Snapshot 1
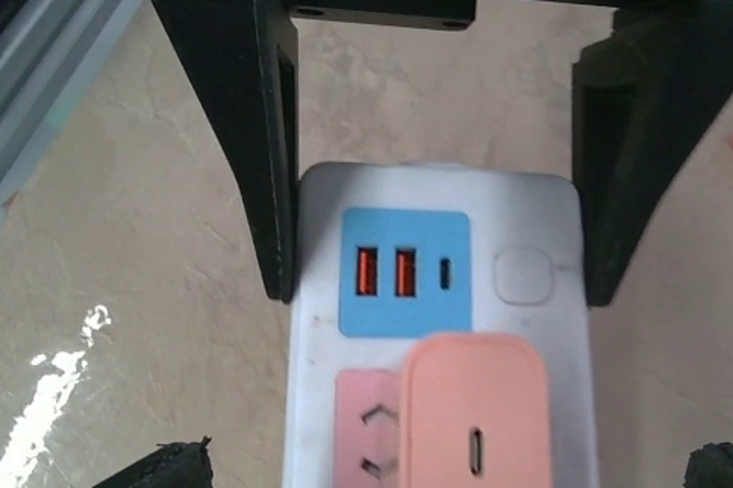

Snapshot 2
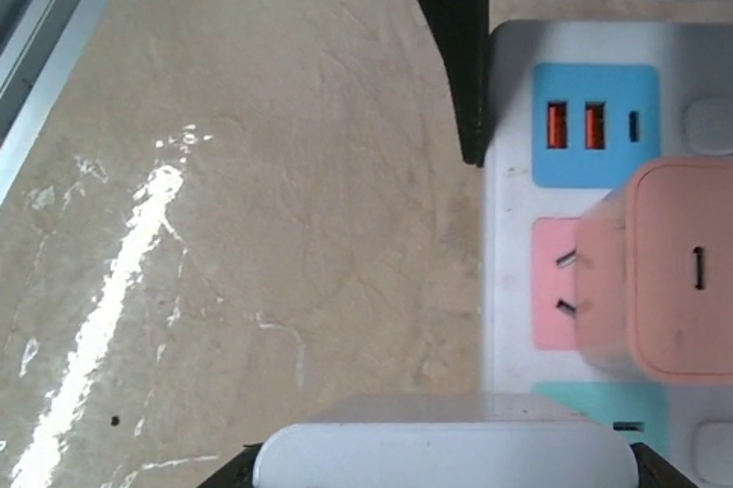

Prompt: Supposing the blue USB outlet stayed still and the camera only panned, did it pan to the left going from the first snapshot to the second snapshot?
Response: yes

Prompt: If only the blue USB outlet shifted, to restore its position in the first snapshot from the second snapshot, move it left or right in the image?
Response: left

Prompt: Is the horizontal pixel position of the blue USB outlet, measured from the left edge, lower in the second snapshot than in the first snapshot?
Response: no

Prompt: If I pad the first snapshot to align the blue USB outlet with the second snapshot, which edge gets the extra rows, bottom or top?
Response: bottom

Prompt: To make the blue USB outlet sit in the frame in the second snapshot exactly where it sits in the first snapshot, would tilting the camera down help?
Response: no

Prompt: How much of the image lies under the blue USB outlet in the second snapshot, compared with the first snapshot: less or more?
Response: more

